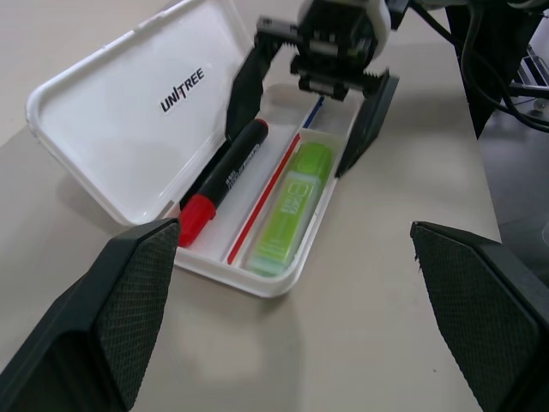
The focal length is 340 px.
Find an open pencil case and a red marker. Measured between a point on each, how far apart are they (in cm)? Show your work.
Open pencil case: pixel (129, 128), depth ≈ 19.6 cm
Red marker: pixel (224, 181), depth ≈ 22.7 cm
Gap across the image ≈ 5.8 cm
Depth gap = 22.7 - 19.6 = 3.1 cm
Straight-line distance = √(gap across the image² + depth gap²) = √(5.8² + 3.1²) = 6.6 cm
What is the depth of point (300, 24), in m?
0.20
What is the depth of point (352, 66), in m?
0.21
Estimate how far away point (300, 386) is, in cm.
15.3
